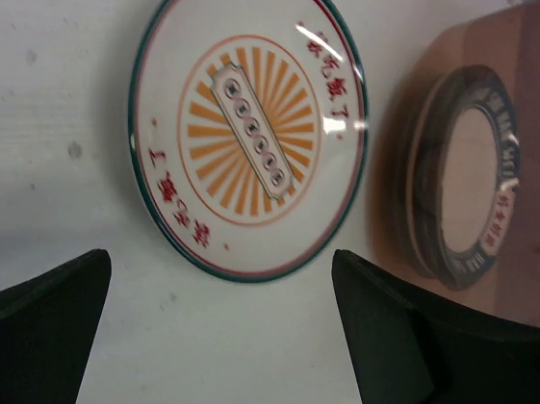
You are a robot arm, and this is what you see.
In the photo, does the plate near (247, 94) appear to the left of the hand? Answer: No.
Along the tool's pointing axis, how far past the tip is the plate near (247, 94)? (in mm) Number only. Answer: 113
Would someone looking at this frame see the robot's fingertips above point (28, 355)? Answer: Yes.
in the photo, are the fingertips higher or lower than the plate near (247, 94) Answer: Lower.
